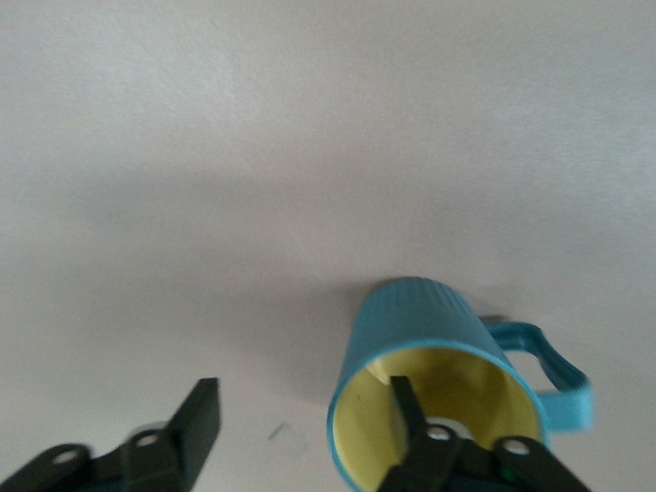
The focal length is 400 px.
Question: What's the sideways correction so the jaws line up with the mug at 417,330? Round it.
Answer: right: 2 inches

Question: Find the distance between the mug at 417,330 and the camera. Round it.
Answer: 6 inches

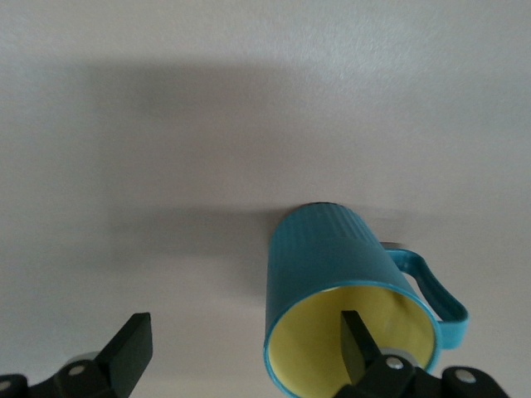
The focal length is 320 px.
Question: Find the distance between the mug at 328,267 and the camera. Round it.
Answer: 6 inches

